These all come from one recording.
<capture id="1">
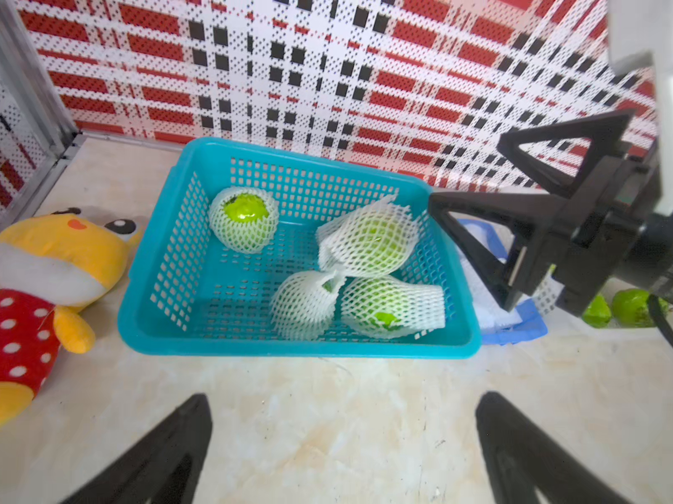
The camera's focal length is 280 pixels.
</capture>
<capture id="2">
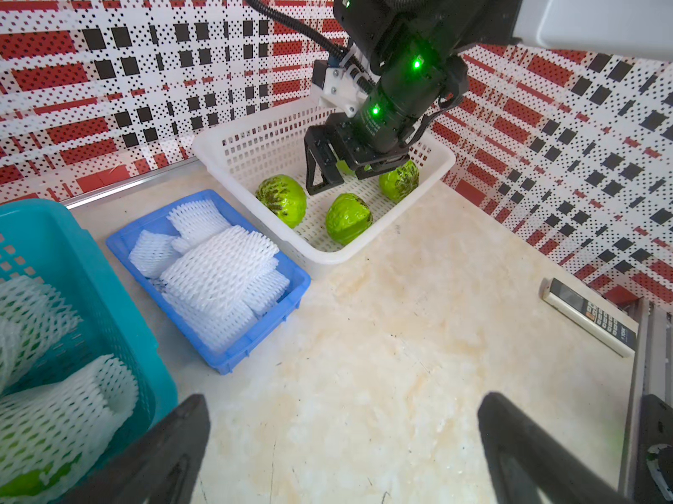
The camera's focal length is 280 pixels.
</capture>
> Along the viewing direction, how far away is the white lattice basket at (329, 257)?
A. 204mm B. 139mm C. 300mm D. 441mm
C. 300mm
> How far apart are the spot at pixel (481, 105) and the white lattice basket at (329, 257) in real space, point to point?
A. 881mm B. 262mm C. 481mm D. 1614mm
C. 481mm
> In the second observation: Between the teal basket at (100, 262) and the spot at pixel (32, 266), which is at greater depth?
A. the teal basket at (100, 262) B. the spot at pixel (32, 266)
B. the spot at pixel (32, 266)
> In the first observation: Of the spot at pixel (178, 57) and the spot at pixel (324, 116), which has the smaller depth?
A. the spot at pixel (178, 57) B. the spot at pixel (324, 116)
A. the spot at pixel (178, 57)
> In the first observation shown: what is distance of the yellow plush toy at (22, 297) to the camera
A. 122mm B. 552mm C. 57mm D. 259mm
D. 259mm
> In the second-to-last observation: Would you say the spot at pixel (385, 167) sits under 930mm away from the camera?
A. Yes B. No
A. Yes
